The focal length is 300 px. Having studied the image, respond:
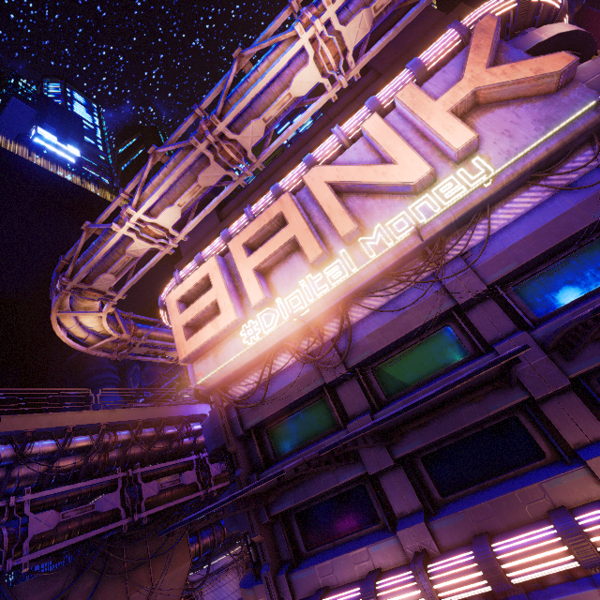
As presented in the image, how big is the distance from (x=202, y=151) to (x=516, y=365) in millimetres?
11857

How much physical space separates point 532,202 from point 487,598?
10089 mm

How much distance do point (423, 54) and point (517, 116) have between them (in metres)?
4.76

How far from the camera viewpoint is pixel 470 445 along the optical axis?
8727mm

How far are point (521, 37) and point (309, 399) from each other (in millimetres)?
14726

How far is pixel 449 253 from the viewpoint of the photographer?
9375mm

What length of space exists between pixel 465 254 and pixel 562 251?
247 centimetres

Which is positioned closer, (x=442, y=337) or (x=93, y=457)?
(x=442, y=337)

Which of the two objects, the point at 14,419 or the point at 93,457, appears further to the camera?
the point at 93,457

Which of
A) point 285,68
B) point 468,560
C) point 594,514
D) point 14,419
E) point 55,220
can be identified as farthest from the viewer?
point 55,220

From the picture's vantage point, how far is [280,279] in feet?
37.6

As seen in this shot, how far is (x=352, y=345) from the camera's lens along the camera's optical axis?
10.5 metres

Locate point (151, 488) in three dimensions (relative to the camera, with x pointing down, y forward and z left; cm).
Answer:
(1069, 1697, 840)

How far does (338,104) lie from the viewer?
641 inches

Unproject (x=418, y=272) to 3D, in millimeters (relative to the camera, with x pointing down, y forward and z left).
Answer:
(-878, 9523, -3765)

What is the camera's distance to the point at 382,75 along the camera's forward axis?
14.5 meters

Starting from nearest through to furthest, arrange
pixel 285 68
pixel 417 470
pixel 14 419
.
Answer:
1. pixel 417 470
2. pixel 285 68
3. pixel 14 419

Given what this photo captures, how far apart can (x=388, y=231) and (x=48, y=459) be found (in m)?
17.8

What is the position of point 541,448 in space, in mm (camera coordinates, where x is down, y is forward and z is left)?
(3875, 7824, -6296)

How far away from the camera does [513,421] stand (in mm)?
8375

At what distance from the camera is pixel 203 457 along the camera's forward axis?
21.3 meters

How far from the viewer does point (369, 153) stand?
35.5 feet

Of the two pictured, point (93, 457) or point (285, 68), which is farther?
point (93, 457)
